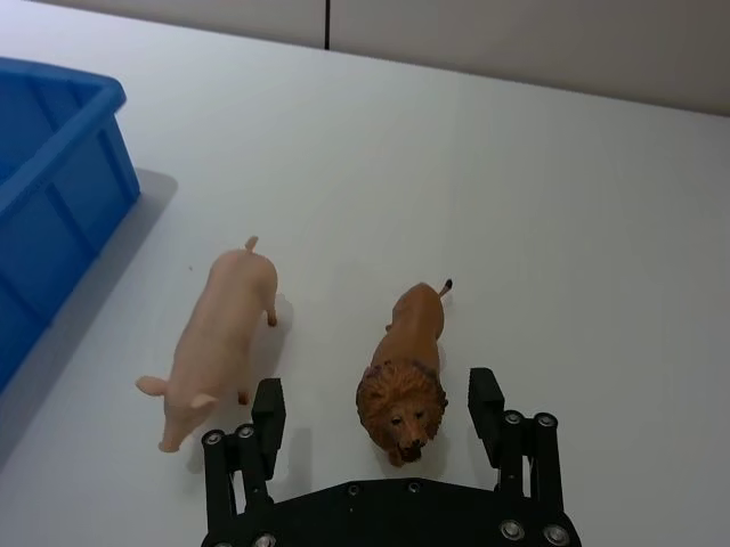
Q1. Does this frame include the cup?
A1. No

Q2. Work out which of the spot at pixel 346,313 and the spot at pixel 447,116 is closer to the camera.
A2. spot at pixel 346,313

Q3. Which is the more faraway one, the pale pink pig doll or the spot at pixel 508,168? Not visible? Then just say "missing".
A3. spot at pixel 508,168

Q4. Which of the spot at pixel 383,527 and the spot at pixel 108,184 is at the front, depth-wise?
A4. spot at pixel 383,527

